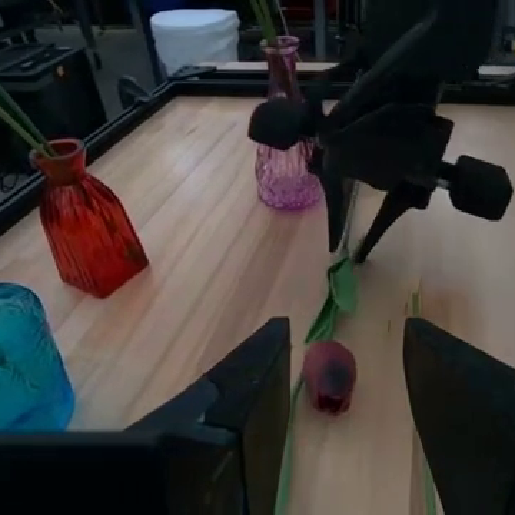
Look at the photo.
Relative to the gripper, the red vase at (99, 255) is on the left.
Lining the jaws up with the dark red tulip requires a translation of 0.1 cm to the left and 9.2 cm down.
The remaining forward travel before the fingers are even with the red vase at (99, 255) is 23.3 cm.
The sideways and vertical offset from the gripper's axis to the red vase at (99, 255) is 17.1 cm to the left and 5.9 cm down.
